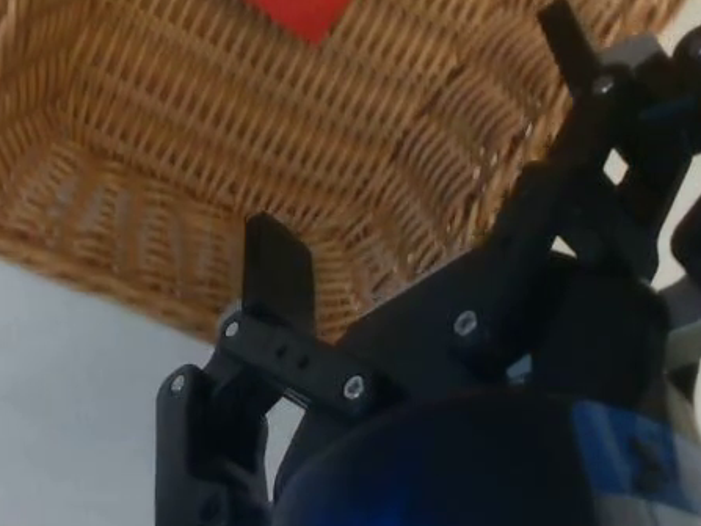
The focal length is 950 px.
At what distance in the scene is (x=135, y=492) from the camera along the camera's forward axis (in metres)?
0.505

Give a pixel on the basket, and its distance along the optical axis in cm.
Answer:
(79, 171), 36.7 cm

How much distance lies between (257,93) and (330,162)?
4.0 centimetres

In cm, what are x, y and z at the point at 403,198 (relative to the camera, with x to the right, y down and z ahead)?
(2.1, -2.5, 37.4)

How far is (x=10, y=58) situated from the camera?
306 mm

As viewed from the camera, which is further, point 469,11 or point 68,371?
point 68,371

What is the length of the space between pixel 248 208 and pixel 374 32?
88mm

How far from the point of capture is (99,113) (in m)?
0.364

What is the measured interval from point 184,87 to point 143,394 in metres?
0.174

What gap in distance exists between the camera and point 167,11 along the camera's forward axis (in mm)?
341

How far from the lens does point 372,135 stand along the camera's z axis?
0.372 meters

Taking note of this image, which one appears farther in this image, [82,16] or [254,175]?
[254,175]

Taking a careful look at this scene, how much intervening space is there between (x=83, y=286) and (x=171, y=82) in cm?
8.3

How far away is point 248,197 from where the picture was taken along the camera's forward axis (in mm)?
386

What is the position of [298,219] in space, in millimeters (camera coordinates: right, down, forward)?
(-21, -18, 391)

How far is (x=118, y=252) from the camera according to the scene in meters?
0.358

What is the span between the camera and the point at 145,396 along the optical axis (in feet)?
1.530
